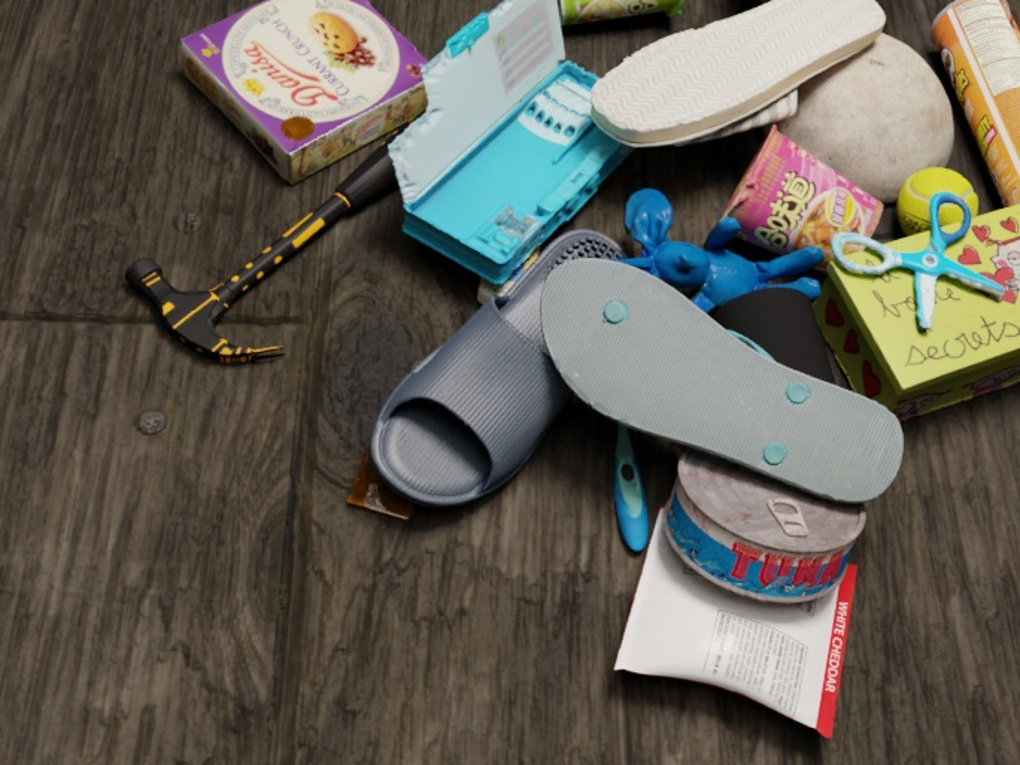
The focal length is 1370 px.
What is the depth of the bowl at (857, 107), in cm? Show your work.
Opposite edges: (800, 146), (926, 60)
Actual span ≈ 13.1 cm
Span in the image = sqrt((926 - 800)^2 + (146 - 60)^2) = 153 px
Distance from the camera = focal length * actual span / span in the image = 1370 * 13.1 / 153 = 117.3 cm
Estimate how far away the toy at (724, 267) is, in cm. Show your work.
Opposite edges: (625, 227), (818, 296)
Actual span ≈ 15.5 cm
Span in the image = sqrt((818 - 625)^2 + (296 - 227)^2) = 205 px
Distance from the camera = focal length * actual span / span in the image = 1370 * 15.5 / 205 = 103.6 cm
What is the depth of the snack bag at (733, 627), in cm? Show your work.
Opposite edges: (633, 595), (844, 656)
Actual span ≈ 14.6 cm
Span in the image = sqrt((844 - 633)^2 + (656 - 595)^2) = 220 px
Distance from the camera = focal length * actual span / span in the image = 1370 * 14.6 / 220 = 90.9 cm
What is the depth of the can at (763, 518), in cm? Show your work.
Opposite edges: (665, 506), (846, 566)
Actual span ≈ 12.8 cm
Span in the image = sqrt((846 - 665)^2 + (566 - 506)^2) = 191 px
Distance from the camera = focal length * actual span / span in the image = 1370 * 12.8 / 191 = 91.8 cm
